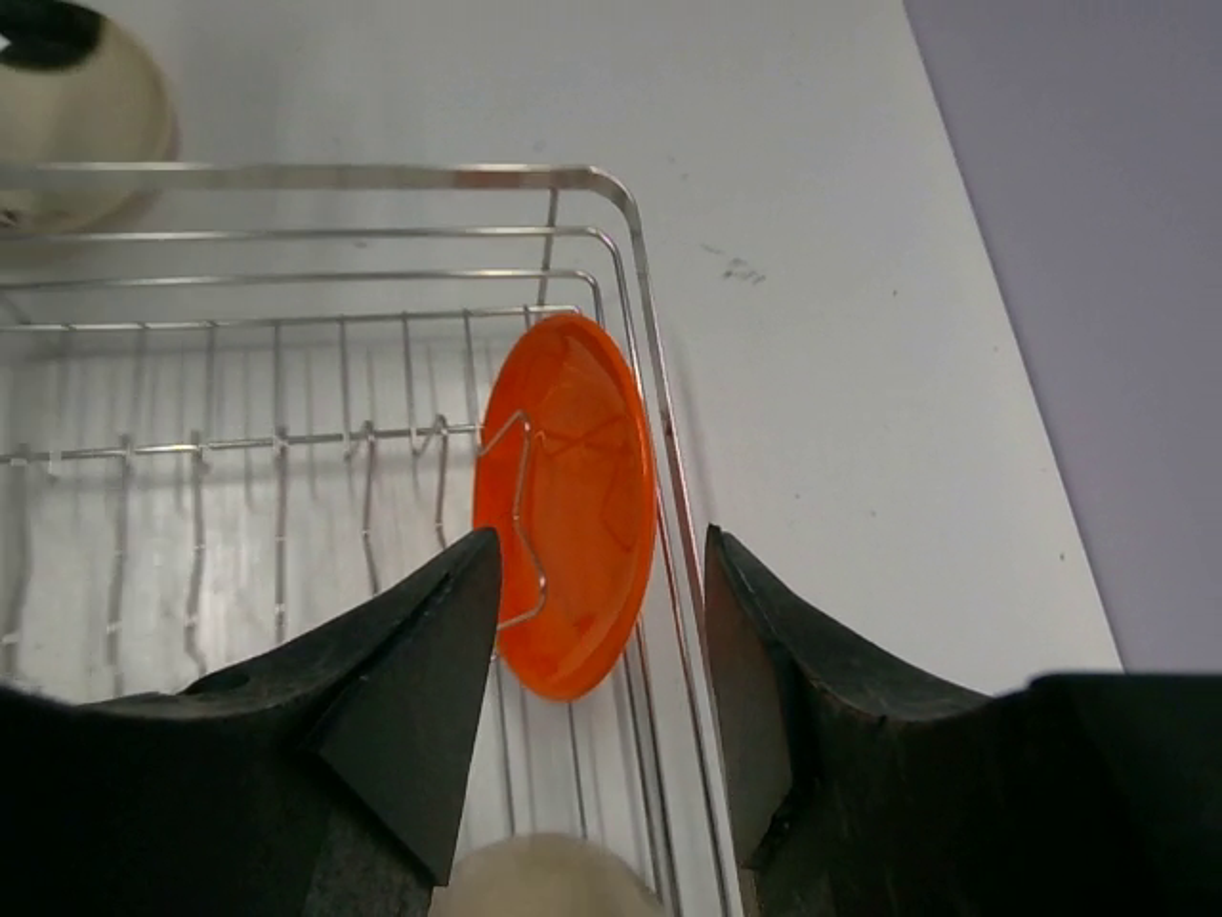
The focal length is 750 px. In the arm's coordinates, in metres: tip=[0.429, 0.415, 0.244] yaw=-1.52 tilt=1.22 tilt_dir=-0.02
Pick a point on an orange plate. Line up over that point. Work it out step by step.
Orange plate: at (566, 377)
Going straight down, the gripper lands at: (534, 633)
Error right in the picture ≈ 0.005 m
Error up in the picture ≈ 0.092 m
Picture right, in the arm's axes = (cos(yaw), sin(yaw)) = (cos(-1.52), sin(-1.52)) = (0.051, -0.999)
Picture up, in the arm's axes = (-sin(yaw), cos(yaw)) = (0.999, 0.051)
Move = error right × picture right + error up × picture up = 0.005 × (0.051, -0.999) + 0.092 × (0.999, 0.051) = (0.092, 0.000) m
New position = tip + move = (0.429, 0.415) + (0.092, 0.000) = (0.521, 0.415) m
Distance to move = √(0.092² + 0.000²) = 0.092 m
Already lined up (within 0.02 m)? 0.092 ≥ 0.02, so no
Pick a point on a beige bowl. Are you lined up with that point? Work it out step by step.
Beige bowl: at (104, 109)
Going straight down, the gripper lands at: (534, 633)
Error right in the picture ≈ -0.239 m
Error up in the picture ≈ 0.275 m
Picture right, in the arm's axes = (cos(yaw), sin(yaw)) = (cos(-1.52), sin(-1.52)) = (0.051, -0.999)
Picture up, in the arm's axes = (-sin(yaw), cos(yaw)) = (0.999, 0.051)
Move = error right × picture right + error up × picture up = -0.239 × (0.051, -0.999) + 0.275 × (0.999, 0.051) = (0.263, 0.253) m
New position = tip + move = (0.429, 0.415) + (0.263, 0.253) = (0.692, 0.668) m
Distance to move = √(0.263² + 0.253²) = 0.365 m
Lined up (within 0.02 m)? 0.365 ≥ 0.02, so no
